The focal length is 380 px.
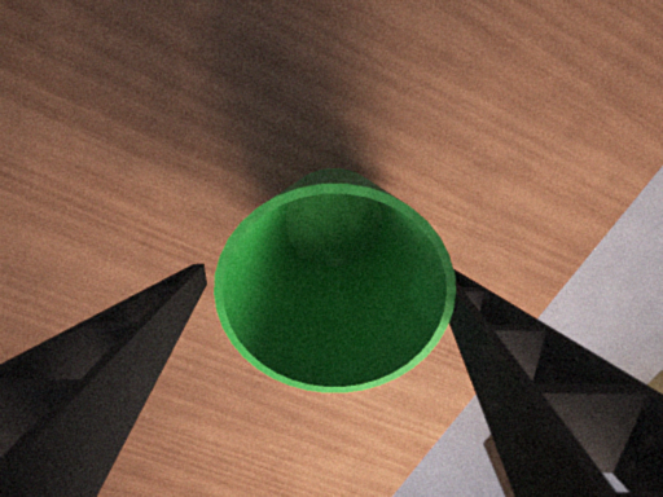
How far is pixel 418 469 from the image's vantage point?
1570 mm

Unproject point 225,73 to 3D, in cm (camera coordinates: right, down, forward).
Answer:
(-4.9, -8.2, 17.6)

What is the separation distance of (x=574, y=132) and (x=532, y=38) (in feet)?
0.17

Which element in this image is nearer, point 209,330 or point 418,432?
point 209,330

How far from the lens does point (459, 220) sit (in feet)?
0.67

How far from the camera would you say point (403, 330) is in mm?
151

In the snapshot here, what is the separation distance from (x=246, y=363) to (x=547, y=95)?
22.6 cm

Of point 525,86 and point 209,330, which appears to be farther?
point 209,330

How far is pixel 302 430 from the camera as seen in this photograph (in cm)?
26.8

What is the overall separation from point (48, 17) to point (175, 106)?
0.06m

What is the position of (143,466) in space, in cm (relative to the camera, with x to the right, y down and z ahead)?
(-14.2, 16.5, 28.4)

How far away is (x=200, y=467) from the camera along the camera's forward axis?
0.933 ft

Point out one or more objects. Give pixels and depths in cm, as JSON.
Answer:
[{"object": "cup", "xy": [334, 285], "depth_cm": 19.7}]

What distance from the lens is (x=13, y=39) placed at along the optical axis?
0.560 feet

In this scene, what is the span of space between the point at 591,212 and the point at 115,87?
9.85 inches

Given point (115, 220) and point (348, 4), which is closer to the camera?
point (348, 4)

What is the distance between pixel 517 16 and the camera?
6.55 inches

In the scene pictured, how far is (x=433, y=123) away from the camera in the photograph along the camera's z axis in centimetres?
18.5
